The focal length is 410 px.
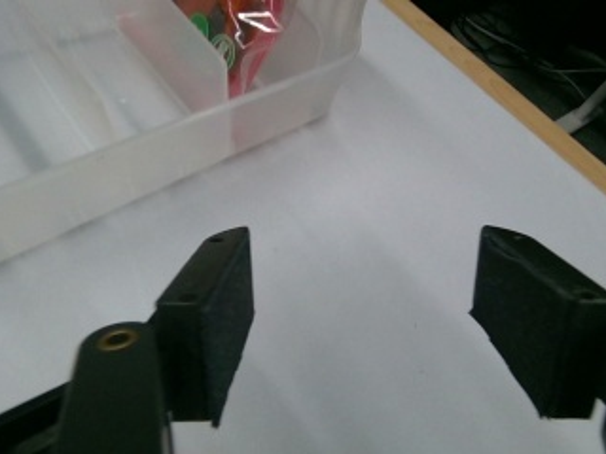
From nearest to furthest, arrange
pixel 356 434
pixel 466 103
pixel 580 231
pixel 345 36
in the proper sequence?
1. pixel 356 434
2. pixel 345 36
3. pixel 580 231
4. pixel 466 103

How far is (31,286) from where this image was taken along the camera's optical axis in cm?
17.5

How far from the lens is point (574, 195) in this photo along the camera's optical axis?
26.3 cm

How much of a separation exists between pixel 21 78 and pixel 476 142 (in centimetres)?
27.2

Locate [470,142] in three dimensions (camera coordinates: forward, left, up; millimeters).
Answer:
(271, -114, 57)

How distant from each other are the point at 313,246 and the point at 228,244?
11.8cm

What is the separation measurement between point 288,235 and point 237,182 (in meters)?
0.040

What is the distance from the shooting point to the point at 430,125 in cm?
27.3

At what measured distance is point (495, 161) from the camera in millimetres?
266

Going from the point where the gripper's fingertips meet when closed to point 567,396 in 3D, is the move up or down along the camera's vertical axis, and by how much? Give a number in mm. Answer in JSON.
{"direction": "down", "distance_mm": 24}

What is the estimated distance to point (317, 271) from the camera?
0.202 metres

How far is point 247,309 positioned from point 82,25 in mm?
245

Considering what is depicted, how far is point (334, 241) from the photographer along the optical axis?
212mm

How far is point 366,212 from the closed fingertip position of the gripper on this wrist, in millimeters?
116

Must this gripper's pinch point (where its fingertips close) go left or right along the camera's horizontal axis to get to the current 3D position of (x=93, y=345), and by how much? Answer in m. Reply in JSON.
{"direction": "left", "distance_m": 0.049}

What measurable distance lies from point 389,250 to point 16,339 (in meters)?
0.167

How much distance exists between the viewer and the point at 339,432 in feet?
0.546

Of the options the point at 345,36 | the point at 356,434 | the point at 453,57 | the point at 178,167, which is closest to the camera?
the point at 356,434

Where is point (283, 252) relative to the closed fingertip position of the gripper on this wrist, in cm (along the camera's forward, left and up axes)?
(9.2, 2.5, -0.6)

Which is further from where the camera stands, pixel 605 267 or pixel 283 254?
pixel 605 267

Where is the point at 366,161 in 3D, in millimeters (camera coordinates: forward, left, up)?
(245, -38, 39)

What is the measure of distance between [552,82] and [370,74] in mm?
1598

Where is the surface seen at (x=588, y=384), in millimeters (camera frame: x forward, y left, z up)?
(69, -50, -28)

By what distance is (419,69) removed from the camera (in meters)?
0.304

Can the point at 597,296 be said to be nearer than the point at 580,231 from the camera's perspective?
Yes

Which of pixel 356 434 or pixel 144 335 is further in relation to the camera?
pixel 356 434

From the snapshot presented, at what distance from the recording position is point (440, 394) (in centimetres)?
18.1
